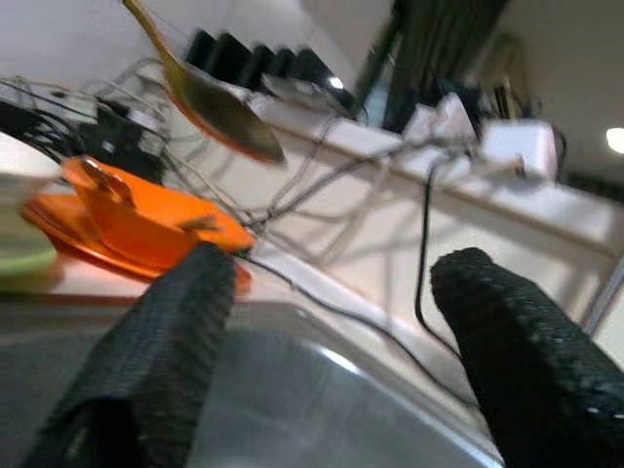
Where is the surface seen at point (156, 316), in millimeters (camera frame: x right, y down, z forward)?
(-27, 15, 68)

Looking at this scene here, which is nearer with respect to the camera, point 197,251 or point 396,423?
point 197,251

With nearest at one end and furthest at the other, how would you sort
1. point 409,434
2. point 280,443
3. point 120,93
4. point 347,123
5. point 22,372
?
point 22,372
point 409,434
point 280,443
point 347,123
point 120,93

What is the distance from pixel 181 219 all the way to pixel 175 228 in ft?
0.40

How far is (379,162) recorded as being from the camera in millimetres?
509

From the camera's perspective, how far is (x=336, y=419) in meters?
0.36

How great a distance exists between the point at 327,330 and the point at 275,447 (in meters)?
0.13

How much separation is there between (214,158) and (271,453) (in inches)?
20.57

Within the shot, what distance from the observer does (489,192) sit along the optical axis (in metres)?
0.43

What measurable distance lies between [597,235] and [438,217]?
160 millimetres

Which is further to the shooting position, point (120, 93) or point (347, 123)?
point (120, 93)

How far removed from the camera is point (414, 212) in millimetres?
499

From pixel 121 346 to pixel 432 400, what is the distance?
0.38 metres

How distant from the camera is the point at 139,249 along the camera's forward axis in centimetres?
34.0

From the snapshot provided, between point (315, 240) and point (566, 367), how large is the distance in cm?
51.4

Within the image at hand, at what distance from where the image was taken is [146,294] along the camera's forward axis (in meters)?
0.07

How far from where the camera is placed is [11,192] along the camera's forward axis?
244 mm

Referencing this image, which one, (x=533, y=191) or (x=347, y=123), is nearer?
(x=533, y=191)

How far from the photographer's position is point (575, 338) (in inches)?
2.56

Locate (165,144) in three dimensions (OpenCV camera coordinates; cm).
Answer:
(-27.8, -16.3, 74.5)

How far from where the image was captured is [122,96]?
82.0 cm

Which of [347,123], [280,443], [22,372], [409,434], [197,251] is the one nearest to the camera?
[197,251]

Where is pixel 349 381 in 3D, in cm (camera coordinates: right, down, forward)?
(3.5, 14.0, 36.3)
